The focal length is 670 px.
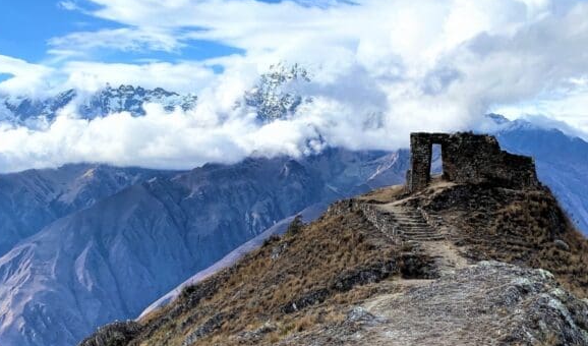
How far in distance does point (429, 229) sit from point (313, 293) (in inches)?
415

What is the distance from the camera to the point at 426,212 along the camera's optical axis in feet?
139

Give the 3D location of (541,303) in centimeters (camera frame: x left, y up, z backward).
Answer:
(-934, -494, -2478)

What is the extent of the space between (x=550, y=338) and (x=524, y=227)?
19932mm

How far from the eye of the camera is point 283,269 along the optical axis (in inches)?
1587

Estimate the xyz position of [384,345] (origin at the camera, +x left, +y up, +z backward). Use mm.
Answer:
(-3184, -6105, -23269)

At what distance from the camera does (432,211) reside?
42741mm

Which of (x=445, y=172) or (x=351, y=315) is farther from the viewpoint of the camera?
(x=445, y=172)

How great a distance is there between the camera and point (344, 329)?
25237 mm

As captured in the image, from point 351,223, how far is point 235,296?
28.8 ft

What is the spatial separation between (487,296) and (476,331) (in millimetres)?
3470

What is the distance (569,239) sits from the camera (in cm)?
4363

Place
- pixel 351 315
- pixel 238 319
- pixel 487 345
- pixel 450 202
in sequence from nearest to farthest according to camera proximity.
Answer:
pixel 487 345 < pixel 351 315 < pixel 238 319 < pixel 450 202

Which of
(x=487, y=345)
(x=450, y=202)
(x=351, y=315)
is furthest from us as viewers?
(x=450, y=202)

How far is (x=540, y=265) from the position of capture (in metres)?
37.7

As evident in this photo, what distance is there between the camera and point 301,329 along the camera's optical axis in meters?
26.5

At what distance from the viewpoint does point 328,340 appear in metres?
24.5

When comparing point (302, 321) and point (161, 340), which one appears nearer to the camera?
point (302, 321)

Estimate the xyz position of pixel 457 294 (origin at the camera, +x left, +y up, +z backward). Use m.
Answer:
(-6.93, -5.17, -27.99)

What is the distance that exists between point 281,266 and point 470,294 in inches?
628

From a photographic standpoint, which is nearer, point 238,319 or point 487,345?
point 487,345

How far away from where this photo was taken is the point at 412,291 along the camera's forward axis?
29.5m

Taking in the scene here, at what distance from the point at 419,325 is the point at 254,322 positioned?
10.0 meters
